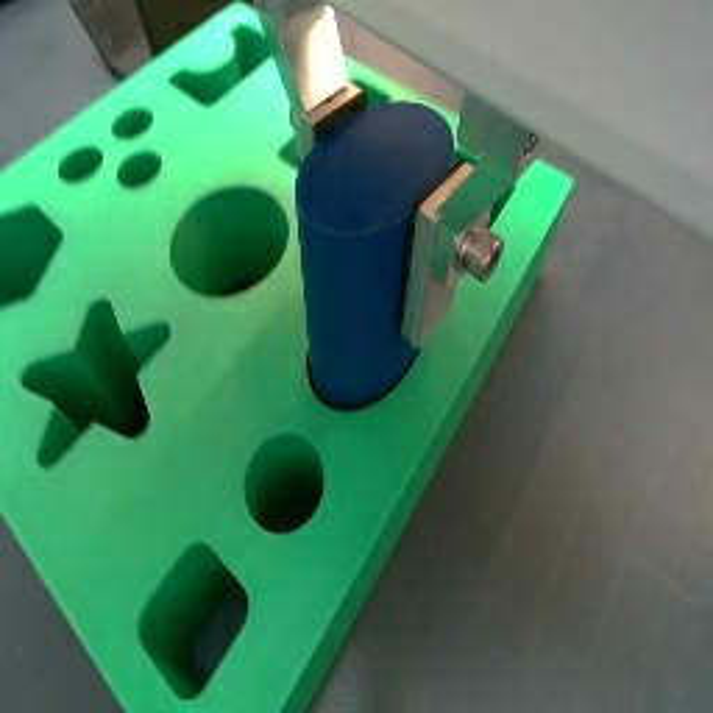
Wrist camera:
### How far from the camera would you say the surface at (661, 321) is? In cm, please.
23.2 centimetres

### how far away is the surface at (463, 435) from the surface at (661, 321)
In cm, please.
12.5 centimetres

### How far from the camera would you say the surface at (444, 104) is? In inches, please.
12.4 inches

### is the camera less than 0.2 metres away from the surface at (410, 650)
Yes

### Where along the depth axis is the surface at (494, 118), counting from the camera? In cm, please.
9.8 centimetres

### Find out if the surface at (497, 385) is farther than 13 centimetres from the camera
Yes

